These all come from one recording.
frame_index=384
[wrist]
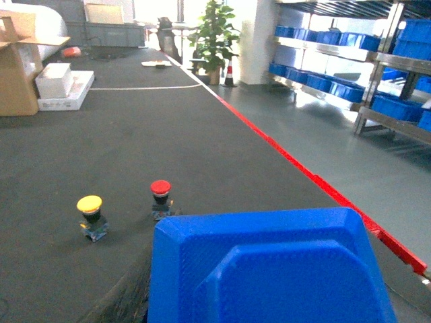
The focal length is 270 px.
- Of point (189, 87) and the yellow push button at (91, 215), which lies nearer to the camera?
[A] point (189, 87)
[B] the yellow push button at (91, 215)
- B
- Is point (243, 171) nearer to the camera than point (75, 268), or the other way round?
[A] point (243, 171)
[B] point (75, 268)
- B
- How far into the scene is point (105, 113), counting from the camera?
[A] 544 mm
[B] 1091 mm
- B
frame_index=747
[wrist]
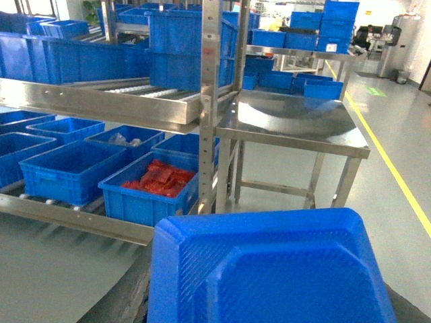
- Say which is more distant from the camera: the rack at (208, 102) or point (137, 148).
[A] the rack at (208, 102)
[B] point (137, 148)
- B
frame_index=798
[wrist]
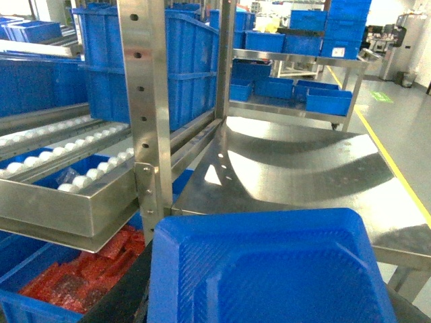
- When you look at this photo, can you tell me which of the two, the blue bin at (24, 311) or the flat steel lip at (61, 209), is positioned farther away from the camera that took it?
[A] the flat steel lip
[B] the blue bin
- B
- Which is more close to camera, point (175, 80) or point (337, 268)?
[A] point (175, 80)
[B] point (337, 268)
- B
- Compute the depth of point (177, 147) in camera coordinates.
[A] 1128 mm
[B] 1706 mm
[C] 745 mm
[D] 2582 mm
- C
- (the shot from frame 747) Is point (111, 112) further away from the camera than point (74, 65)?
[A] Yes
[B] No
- B
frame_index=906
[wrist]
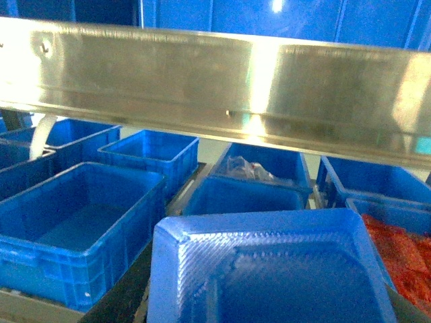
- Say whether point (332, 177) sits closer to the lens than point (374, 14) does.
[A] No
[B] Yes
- A
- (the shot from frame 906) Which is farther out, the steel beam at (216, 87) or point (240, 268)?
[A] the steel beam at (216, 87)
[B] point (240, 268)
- A
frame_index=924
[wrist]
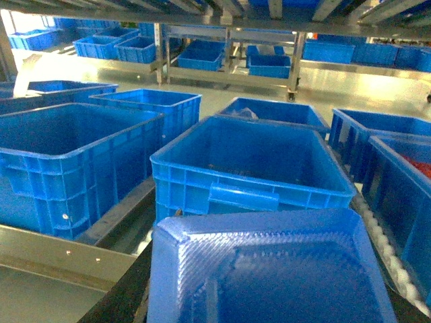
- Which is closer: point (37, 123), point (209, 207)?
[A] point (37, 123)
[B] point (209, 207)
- B
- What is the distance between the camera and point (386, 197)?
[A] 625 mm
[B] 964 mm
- A
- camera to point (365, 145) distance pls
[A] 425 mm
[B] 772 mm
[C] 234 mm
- B
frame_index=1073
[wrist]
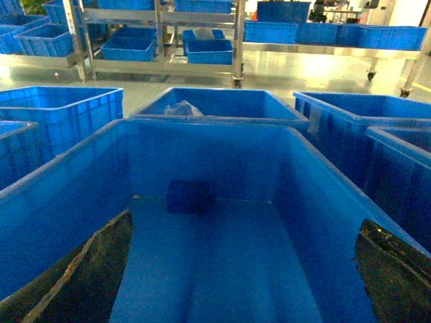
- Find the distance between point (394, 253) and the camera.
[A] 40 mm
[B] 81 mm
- B
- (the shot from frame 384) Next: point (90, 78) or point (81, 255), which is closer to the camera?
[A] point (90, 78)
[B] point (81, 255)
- B
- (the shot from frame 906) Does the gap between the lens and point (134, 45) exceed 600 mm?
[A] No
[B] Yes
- A
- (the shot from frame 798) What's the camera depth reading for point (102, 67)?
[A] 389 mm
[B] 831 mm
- B
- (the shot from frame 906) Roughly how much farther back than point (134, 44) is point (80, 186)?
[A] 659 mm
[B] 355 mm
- A
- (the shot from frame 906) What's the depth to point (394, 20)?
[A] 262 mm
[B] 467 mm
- A
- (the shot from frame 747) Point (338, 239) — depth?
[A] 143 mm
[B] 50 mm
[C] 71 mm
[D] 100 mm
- C
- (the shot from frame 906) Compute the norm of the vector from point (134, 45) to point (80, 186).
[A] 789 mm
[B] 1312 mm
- A
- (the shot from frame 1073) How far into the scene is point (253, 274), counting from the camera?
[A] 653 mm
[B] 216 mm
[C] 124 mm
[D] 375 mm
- D
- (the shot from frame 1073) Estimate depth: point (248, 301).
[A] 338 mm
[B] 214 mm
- A
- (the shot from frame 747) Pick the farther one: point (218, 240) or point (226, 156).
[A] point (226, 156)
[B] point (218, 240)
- A
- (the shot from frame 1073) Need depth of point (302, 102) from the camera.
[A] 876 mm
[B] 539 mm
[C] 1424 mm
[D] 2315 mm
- A
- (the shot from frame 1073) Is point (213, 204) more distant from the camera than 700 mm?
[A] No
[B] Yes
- A
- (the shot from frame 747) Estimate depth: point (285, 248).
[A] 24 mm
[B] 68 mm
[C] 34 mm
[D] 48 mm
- B
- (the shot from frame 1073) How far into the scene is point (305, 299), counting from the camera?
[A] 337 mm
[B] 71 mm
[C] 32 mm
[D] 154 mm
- A
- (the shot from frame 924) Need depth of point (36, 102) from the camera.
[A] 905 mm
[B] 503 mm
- A
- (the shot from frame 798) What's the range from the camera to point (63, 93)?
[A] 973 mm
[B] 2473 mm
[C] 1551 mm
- A
